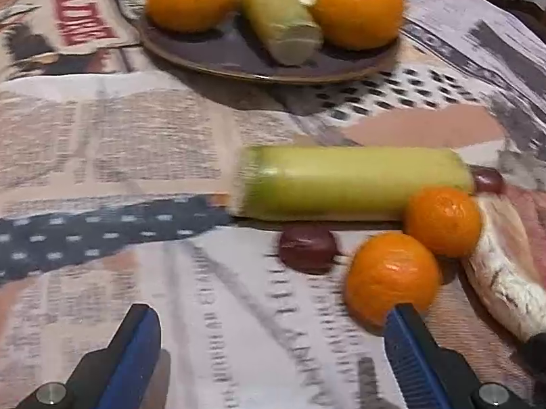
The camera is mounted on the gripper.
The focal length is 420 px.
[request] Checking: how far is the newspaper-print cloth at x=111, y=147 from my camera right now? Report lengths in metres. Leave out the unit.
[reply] 0.199
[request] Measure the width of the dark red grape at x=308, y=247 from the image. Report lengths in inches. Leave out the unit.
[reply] 1.0
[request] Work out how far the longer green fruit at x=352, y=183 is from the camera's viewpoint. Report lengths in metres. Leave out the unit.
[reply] 0.176
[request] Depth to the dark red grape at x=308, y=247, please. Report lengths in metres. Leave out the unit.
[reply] 0.167
